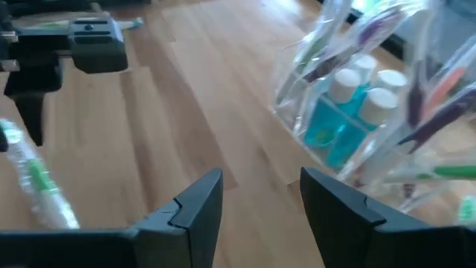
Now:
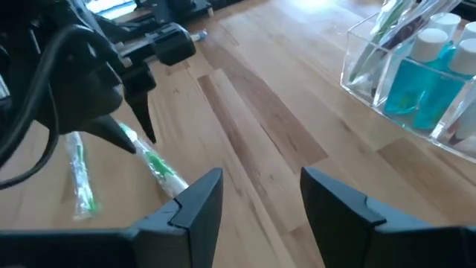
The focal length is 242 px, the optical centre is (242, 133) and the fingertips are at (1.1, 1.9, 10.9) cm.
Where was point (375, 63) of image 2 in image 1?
[298, 92]
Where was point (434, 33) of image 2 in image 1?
[348, 77]
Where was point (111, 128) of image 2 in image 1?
out of view
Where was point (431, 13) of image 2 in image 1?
[349, 53]
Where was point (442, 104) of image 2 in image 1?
[352, 146]
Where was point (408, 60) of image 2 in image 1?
[323, 98]
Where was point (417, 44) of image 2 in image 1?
[333, 83]
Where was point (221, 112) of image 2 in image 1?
[134, 119]
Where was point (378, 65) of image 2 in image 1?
[301, 94]
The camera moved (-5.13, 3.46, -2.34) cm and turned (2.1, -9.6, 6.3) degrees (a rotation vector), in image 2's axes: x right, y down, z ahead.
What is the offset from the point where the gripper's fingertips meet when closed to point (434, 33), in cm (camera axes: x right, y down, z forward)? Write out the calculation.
In image 1: (348, 77)
Lens distortion: small
Corrected for the turn = (348, 77) rotated by (-2.1, 9.6, -6.3) degrees = (392, 67)
Disparity in x = 392 − 434 = -42 px
Pixels from centre = 392 − 242 = 150 px
Depth = (focal length × move right − pixels from centre × move ahead) ÷ disparity = (242 × (-5.13) − 150 × (-2.34)) ÷ (-42) = (-1241.46 − (-351)) ÷ (-42) = -890.46 ÷ (-42) = 21.2 cm
Right of the camera ≈ 17.1 cm
Down from the camera ≈ -8.9 cm
Offset = (right, down, depth) − fingertips = (17.1, -8.9, 21.2) − (1.1, 1.9, 10.9) = (16.0, -10.8, 10.3) cm
Is that point where the fingertips would close? no
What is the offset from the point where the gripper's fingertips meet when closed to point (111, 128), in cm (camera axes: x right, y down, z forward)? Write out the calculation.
In image 1: out of view, so can't triangulate
Depth by eye ≈ 22.7 cm
Right of the camera = (x − centre x) × depth ÷ focal length = (111 − 242) × 22.7 ÷ 242 = -12.3 cm
Down from the camera = (y − centre y) × depth ÷ focal length = (128 − 133) × 22.7 ÷ 242 = -0.5 cm
Offset = (right, down, depth) − fingertips = (-12.3, -0.5, 22.7) − (1.1, 1.9, 10.9) = (-13.4, -2.4, 11.8) cm
Is that point where the fingertips would close? no
